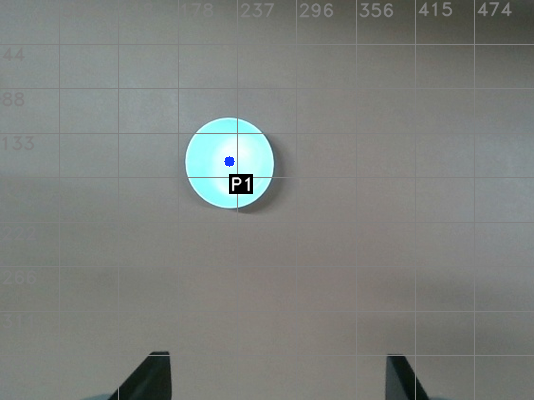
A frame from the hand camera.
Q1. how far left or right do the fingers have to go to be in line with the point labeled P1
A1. 9.7 centimetres left.

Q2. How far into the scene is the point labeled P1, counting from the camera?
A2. 53.1 centimetres.

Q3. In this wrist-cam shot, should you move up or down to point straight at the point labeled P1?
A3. Up.

